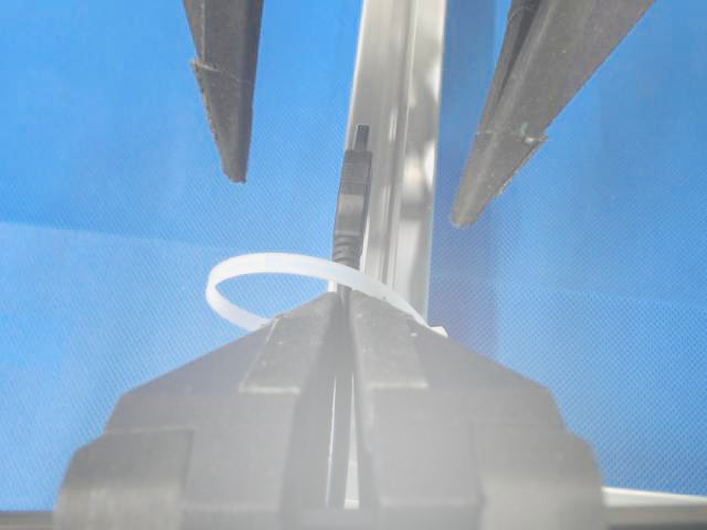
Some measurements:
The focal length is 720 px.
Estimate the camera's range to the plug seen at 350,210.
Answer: 14.8 centimetres
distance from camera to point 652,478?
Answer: 20.7 centimetres
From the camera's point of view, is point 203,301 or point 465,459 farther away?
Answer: point 203,301
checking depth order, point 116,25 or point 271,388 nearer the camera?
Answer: point 271,388
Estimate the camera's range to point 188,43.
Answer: 27.6 centimetres
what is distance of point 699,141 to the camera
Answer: 25.9 centimetres
